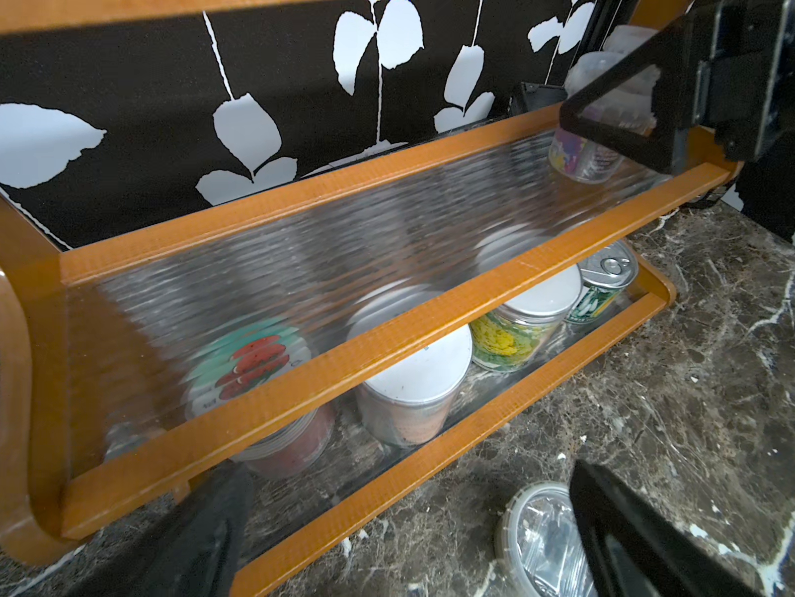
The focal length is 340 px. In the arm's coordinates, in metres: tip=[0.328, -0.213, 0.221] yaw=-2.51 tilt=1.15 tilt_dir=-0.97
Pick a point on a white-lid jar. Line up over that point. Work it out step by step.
White-lid jar: at (405, 399)
Spot straight below the gripper: (395, 540)
Gap right in the image ≈ 0.001 m
Gap up in the image ≈ 0.057 m
Image right, in the arm's axes = (cos(yaw), sin(yaw)) = (cos(-2.51), sin(-2.51)) = (-0.807, -0.590)
Image up, in the arm's axes = (-sin(yaw), cos(yaw)) = (0.590, -0.807)
Move = gap right · image right + gap up · image up = 0.001 · (-0.807, -0.590) + 0.057 · (0.590, -0.807) = (0.033, -0.047) m
Target = tip + move = (0.328, -0.213) + (0.033, -0.047) = (0.361, -0.260) m
Length of the move = √(0.033² + (-0.047)²) = 0.057 m
Lined up before the move (within 0.02 m)? 0.057 ≥ 0.02, so no
